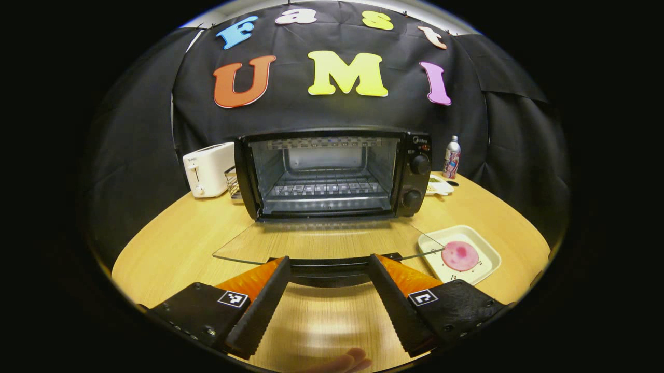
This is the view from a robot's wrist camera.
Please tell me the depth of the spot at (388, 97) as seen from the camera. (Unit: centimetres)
I'd say 54.4 cm.

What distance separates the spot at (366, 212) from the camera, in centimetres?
That's 28.4 cm.

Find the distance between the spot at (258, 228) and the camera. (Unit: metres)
Depth: 0.292 m.

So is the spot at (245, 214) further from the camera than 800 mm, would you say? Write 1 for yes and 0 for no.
0

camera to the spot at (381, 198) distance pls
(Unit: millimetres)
298 mm, roughly.

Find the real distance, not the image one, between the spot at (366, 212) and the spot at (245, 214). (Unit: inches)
Around 10.3 in, point to point.

